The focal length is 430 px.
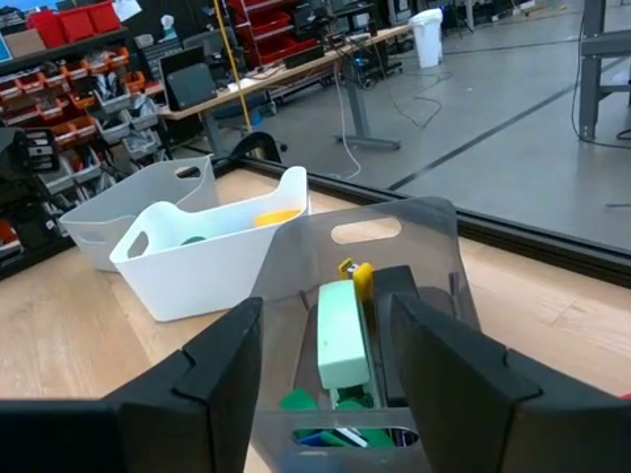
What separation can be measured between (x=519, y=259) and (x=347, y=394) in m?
0.210

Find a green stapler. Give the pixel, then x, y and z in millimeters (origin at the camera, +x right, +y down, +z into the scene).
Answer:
(342, 334), at (15, 57, 251)

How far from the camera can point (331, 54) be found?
2.681 meters

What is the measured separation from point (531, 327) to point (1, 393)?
0.459 metres

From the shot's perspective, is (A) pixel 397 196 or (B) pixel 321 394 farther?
(A) pixel 397 196

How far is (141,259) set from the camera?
37.4 cm

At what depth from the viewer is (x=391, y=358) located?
22.8 centimetres

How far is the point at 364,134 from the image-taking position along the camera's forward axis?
10.761ft

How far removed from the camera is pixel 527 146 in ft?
8.670

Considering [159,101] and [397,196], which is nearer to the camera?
[397,196]

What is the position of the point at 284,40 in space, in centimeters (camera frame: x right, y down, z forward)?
(-36.9, -231.3, 499.2)

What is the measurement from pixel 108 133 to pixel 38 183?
5.277 feet

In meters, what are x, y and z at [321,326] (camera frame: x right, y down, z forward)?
(0.003, 0.056, 0.266)

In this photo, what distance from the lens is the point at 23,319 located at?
49.2cm

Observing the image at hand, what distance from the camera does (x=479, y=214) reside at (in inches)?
16.17

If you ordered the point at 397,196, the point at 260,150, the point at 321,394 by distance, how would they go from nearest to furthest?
the point at 321,394 < the point at 397,196 < the point at 260,150

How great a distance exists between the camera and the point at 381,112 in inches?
155.46

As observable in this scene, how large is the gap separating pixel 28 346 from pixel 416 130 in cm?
322.5
